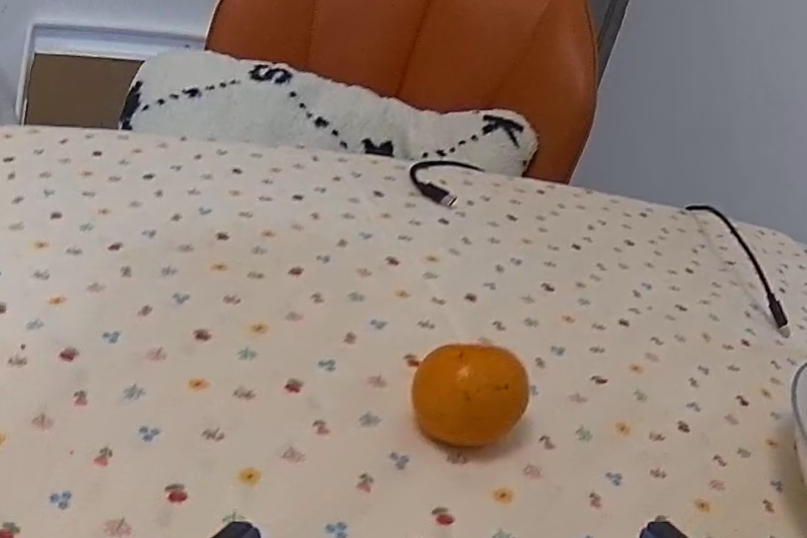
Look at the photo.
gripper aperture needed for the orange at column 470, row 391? 4.3 centimetres
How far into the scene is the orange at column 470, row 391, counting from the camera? 26.1 centimetres
